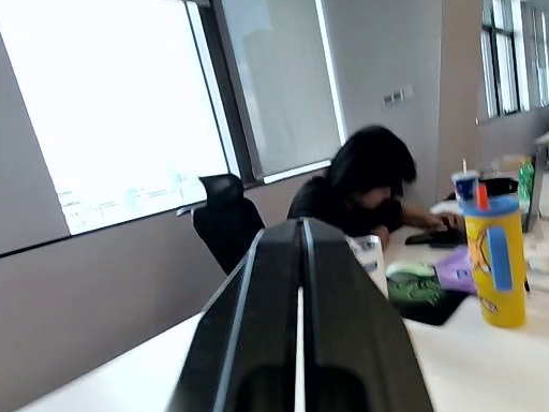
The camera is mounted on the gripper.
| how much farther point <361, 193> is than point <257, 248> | 37.3 in |
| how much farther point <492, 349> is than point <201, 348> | 16.8 in |
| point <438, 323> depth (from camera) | 23.2 in |
